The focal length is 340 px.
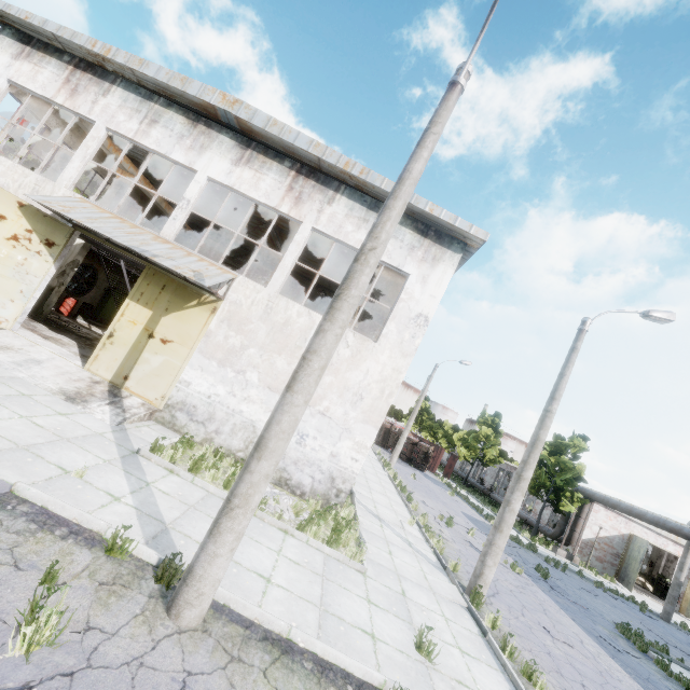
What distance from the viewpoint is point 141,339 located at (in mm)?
11148

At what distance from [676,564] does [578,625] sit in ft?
106

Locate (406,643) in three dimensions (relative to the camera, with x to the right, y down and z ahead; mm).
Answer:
(1103, 5306, 6141)

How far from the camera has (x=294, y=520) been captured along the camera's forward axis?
8.85 m

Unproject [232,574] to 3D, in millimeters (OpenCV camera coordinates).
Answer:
(-1838, 3738, 5629)

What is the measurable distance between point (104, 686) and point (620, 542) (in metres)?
37.2

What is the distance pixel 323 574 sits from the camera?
7.02 meters

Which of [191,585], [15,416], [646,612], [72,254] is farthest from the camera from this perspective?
[646,612]

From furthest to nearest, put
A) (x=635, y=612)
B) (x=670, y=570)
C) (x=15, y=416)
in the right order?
1. (x=670, y=570)
2. (x=635, y=612)
3. (x=15, y=416)

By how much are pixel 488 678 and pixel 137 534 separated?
6.74 m

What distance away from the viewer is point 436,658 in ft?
20.1

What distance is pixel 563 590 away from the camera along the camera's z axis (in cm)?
1560

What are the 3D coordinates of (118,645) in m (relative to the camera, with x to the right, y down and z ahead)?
(-2.39, 3.16, 3.63)

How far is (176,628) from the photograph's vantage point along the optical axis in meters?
4.17

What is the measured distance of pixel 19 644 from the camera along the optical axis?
10.2 ft

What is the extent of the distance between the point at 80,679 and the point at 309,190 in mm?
12271

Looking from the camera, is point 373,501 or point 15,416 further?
point 373,501

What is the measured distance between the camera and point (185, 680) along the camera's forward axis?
3623 mm

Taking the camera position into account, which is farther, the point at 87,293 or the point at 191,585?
the point at 87,293

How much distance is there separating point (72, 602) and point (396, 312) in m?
9.80

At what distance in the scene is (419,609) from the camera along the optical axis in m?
7.54

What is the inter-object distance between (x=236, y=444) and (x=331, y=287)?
16.6m
